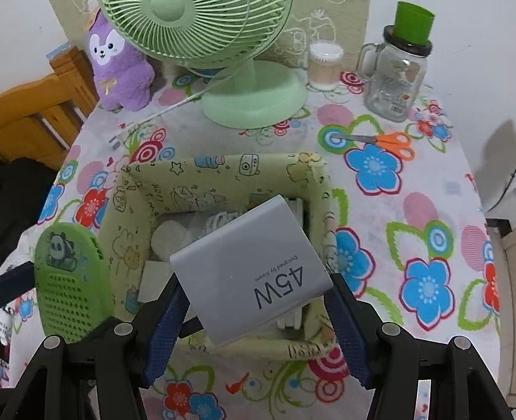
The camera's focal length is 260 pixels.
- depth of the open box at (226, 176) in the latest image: 23.0 cm.
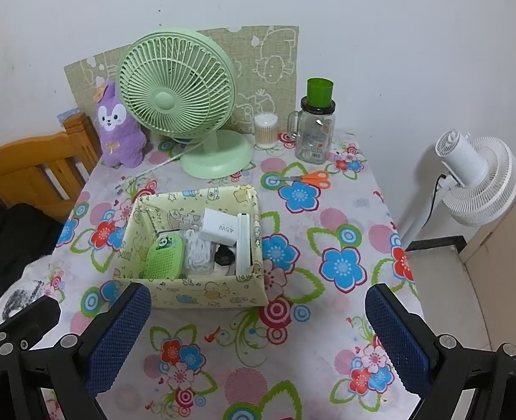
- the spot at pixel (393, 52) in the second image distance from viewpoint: 48.8 cm.
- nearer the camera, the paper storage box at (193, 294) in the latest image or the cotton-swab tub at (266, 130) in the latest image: The paper storage box.
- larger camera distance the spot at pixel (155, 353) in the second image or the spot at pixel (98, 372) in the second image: The spot at pixel (155, 353) in the second image.
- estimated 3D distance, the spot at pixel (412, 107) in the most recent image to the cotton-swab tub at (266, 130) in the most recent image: 43.4 cm.
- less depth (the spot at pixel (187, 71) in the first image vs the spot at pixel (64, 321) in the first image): The spot at pixel (64, 321) in the first image.
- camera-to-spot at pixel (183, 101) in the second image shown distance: 37.0 cm.
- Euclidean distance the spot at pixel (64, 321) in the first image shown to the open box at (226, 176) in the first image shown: 17.6 cm.
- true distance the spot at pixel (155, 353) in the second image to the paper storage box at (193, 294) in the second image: 12.4 cm.
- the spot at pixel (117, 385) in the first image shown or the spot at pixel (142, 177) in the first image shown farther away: The spot at pixel (142, 177) in the first image shown.
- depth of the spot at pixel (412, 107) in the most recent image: 59.7 cm.
